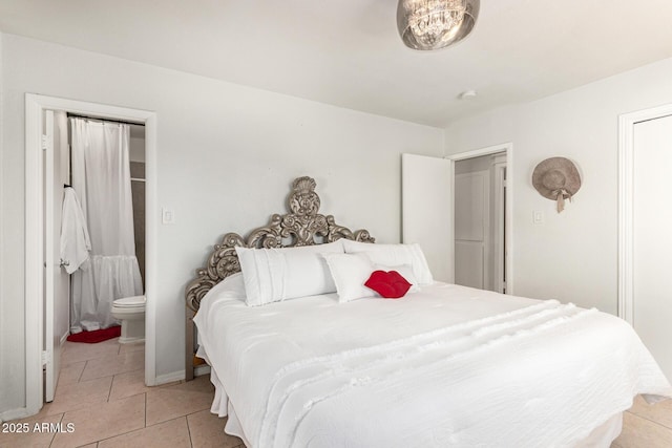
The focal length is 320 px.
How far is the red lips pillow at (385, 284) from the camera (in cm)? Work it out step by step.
Edge pixels: (364, 284), (412, 284)
Real size ~ 34.5 cm
Size in the image = 412 - 364 = 48 px
Depth = focal length * real size / size in the image = 320 * 34.5 / 48 = 230.0 cm
